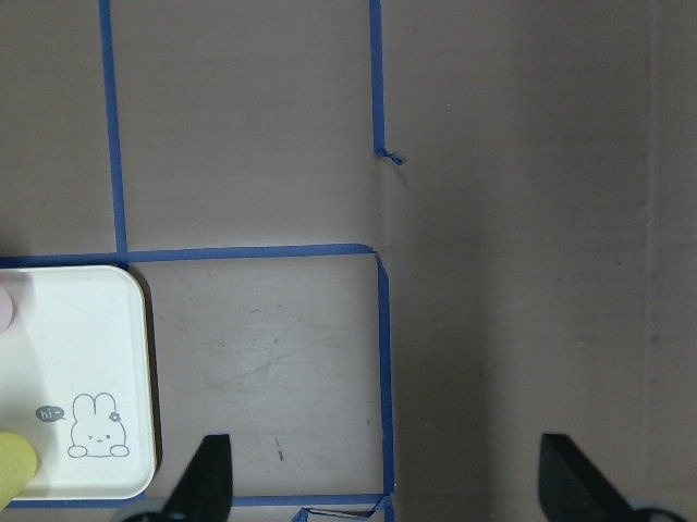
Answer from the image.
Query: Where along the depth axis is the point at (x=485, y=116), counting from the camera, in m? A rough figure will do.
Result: 0.45 m
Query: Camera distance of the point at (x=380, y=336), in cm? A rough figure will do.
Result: 47 cm
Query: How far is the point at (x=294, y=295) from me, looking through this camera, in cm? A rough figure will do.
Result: 47 cm
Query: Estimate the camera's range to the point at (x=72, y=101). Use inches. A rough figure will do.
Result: 18 in
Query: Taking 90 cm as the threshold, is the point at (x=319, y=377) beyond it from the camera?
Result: no
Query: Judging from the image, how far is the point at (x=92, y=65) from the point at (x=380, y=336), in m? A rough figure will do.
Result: 0.36 m
